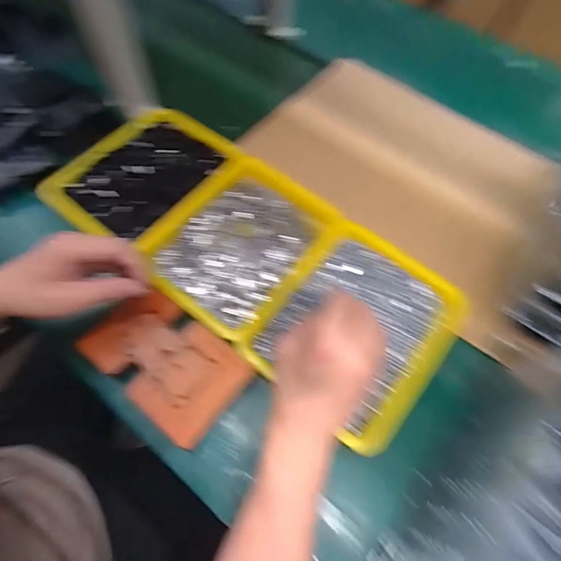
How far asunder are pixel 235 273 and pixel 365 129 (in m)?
0.421

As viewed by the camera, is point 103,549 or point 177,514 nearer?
point 103,549

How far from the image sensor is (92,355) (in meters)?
0.359

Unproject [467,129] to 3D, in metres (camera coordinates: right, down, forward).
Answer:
(0.340, -0.275, 0.631)

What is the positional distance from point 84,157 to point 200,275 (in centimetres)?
23.6

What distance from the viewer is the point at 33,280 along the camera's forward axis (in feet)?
0.976

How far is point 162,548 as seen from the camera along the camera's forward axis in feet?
1.453

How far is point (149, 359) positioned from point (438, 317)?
0.322 metres

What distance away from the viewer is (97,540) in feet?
1.308

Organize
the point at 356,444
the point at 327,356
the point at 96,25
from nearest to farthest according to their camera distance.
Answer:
the point at 327,356
the point at 356,444
the point at 96,25

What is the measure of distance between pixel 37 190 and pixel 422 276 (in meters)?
0.496

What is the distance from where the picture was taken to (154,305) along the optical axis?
15.38 inches

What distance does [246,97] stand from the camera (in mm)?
1033

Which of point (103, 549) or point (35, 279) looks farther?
point (103, 549)

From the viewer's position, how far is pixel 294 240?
45.0 cm

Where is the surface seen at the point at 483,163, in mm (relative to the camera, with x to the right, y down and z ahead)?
(385, -223, 660)

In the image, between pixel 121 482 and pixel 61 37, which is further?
pixel 61 37

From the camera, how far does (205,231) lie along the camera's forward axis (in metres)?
0.452

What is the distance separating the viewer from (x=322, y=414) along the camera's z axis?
0.911ft

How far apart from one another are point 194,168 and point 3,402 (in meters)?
0.482

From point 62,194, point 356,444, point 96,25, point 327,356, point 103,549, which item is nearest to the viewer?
point 327,356

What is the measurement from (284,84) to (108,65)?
18.93 inches

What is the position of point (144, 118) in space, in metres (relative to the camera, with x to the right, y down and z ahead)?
(-0.203, -0.242, 0.519)
